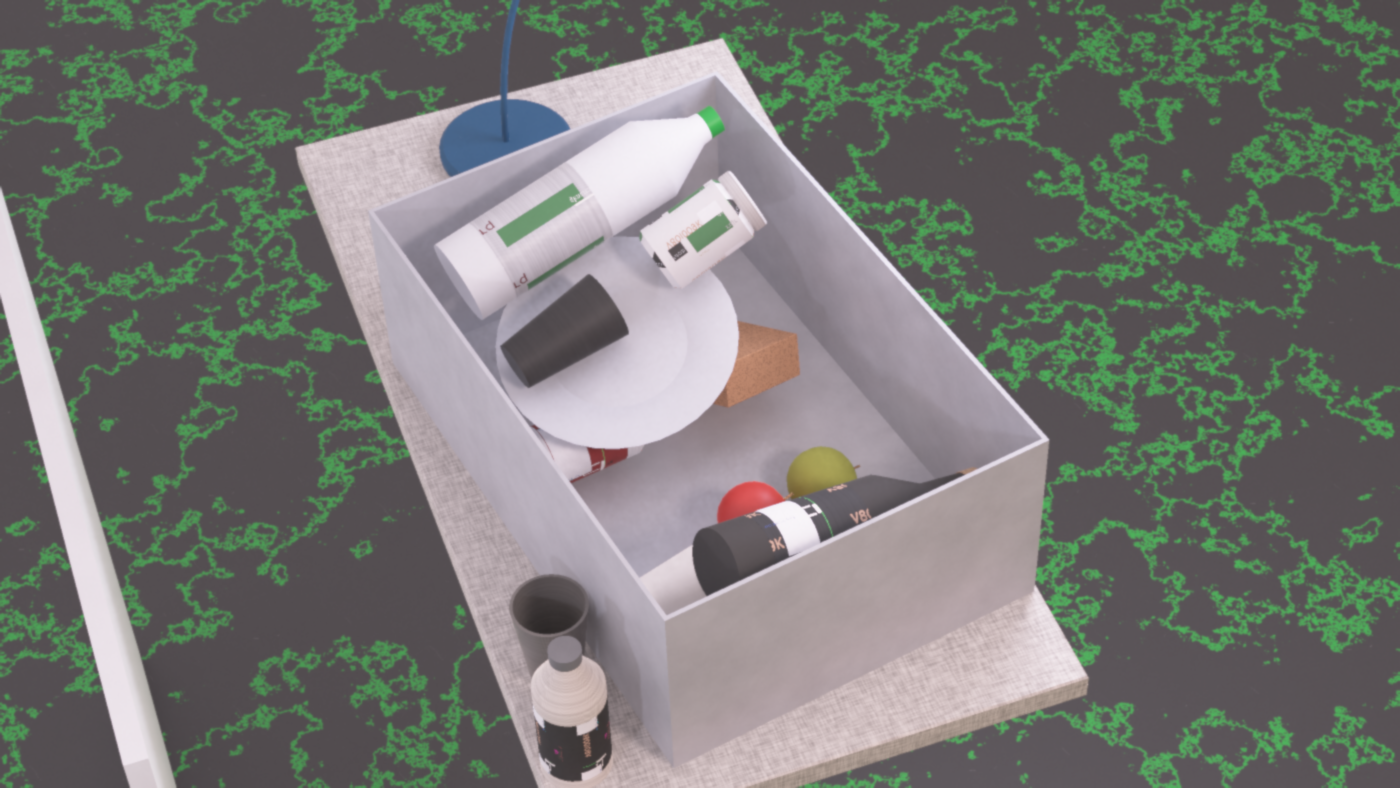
How far away does the plate seen at (637, 367) sit from the point where this was shot? (in m) -> 2.69
Distance, the plate seen at (637, 367) to the cup seen at (565, 332)? (in m) -> 0.09
Which of the spot at pixel (105, 725) and the cup seen at (565, 332) is at the greater distance from the camera? -> spot at pixel (105, 725)
Quick one: depth of the bottle seen at (573, 209)? (in m) -> 2.67
